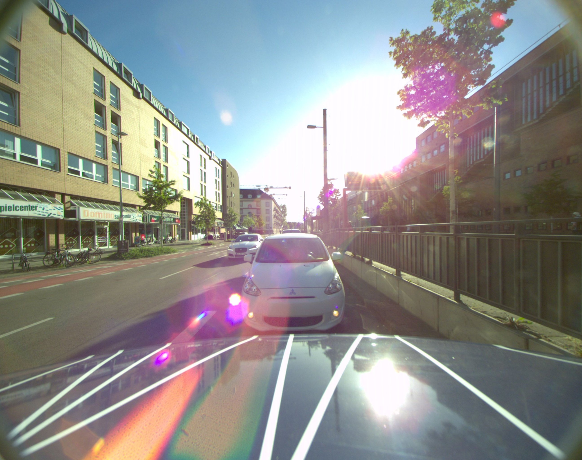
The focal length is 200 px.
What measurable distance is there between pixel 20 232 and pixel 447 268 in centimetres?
2306

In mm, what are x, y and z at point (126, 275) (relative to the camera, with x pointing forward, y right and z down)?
(8881, -7184, 1860)

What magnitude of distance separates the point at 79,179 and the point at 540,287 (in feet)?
82.0

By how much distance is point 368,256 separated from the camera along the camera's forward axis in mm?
5579

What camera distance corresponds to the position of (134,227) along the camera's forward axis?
23.2m

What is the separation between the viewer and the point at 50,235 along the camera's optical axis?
15231 millimetres

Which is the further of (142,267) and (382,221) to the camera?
(382,221)

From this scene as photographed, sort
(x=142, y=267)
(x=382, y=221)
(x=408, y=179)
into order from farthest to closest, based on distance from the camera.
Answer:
(x=382, y=221) → (x=408, y=179) → (x=142, y=267)

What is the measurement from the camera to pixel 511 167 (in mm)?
25190

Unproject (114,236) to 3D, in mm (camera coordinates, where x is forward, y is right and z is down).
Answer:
(20978, -18189, 405)

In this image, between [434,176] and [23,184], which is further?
[434,176]

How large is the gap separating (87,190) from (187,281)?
1781cm

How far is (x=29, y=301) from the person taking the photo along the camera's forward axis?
5598mm

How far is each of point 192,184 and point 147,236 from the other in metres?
13.1

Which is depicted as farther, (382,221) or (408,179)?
(382,221)

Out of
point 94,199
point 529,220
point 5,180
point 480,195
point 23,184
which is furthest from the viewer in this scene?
point 480,195

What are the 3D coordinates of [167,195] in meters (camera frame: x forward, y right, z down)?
(17.94, -10.94, -3.19)

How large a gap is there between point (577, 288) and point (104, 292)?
363 inches

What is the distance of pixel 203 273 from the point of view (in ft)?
28.0

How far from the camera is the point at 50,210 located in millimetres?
14281

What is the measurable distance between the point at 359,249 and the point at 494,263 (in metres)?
4.11

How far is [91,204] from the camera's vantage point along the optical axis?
58.7 feet

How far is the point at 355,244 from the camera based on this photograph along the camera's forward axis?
6.63 meters
